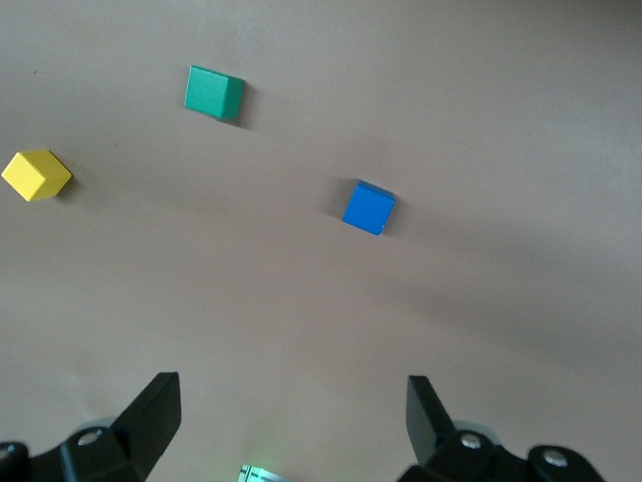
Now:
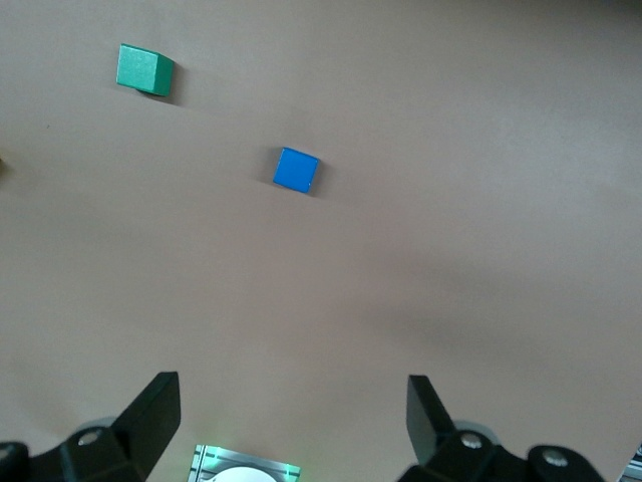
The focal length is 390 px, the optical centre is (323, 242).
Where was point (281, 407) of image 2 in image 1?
[330, 441]
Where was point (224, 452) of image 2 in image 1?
[267, 474]
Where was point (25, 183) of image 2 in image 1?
[93, 198]
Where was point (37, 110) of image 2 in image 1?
[107, 128]
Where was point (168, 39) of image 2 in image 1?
[239, 57]
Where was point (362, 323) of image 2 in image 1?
[426, 371]
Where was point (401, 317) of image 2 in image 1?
[471, 370]
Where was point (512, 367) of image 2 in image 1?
[597, 439]
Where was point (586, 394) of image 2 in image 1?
out of view
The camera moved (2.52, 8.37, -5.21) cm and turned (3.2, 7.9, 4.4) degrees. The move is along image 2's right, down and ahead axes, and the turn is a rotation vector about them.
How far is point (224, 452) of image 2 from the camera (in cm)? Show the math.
Same point in image 1: (267, 474)
Lens distortion: small
Without the rotation = (267, 474) rotated by (-3.2, -7.9, -4.4) degrees = (228, 518)
Parallax in y = 518 - 452 = 66 px
Pixels from centre = 518 - 242 = 276 px
Depth = (focal length · move down - pixels from centre · move ahead) / parallax = (390 · 8.37 - 276 · (-5.21)) / 66 = (3264.3 - (-1437.96)) / 66 = 4702.26 / 66 = 71.2 cm
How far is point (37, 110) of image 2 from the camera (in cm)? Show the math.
Same point in image 1: (107, 128)
Lens distortion: small
Without the rotation = (107, 128) rotated by (-3.2, -7.9, -4.4) degrees = (26, 162)
Parallax in y = 162 - 110 = 52 px
Pixels from centre = 162 - 242 = -80 px
Depth = (focal length · move down - pixels from centre · move ahead) / parallax = (390 · 8.37 - (-80) · (-5.21)) / 52 = (3264.3 - 416.8) / 52 = 2847.5 / 52 = 54.8 cm
